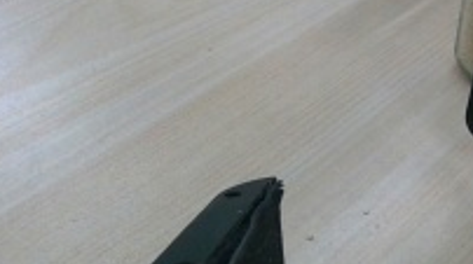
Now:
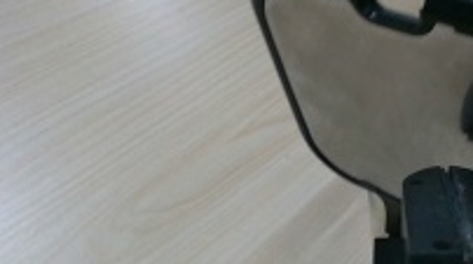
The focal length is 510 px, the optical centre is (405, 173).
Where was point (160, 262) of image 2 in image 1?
[202, 27]
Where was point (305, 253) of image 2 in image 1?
[371, 36]
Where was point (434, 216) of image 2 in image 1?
on the gripper
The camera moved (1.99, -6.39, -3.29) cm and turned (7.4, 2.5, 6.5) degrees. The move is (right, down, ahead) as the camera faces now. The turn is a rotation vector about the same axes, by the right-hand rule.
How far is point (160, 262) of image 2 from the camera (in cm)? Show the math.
In image 1: (202, 27)
Lens distortion: small
Corrected for the turn = (202, 27) rotated by (-7.4, -2.5, -6.5) degrees = (170, 119)
Parallax in y = 119 - 262 = -143 px
Pixels from centre = 119 - 173 = -54 px
Depth = (focal length * move down - pixels from centre * move ahead) / parallax = (510 * (-6.39) - (-54) * (-3.29)) / (-143) = (-3258.9 - 177.66) / (-143) = -3436.56 / (-143) = 24.0 cm
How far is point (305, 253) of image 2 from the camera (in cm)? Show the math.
In image 1: (371, 36)
Lens distortion: small
Corrected for the turn = (371, 36) rotated by (-7.4, -2.5, -6.5) degrees = (338, 110)
Parallax in y = 110 - 253 = -143 px
Pixels from centre = 110 - 173 = -63 px
Depth = (focal length * move down - pixels from centre * move ahead) / parallax = (510 * (-6.39) - (-63) * (-3.29)) / (-143) = (-3258.9 - 207.27) / (-143) = -3466.17 / (-143) = 24.2 cm
